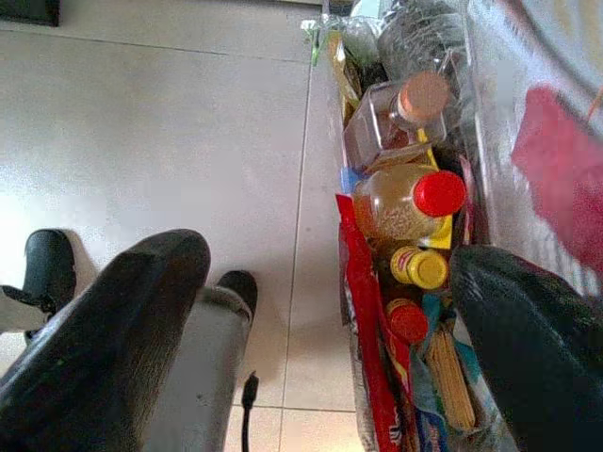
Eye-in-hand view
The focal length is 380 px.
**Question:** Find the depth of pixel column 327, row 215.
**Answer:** The camera is 66.1 cm from pixel column 327, row 215.

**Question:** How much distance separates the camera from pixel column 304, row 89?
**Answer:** 65.6 cm from the camera.

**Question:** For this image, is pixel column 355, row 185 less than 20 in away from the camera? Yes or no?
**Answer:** yes

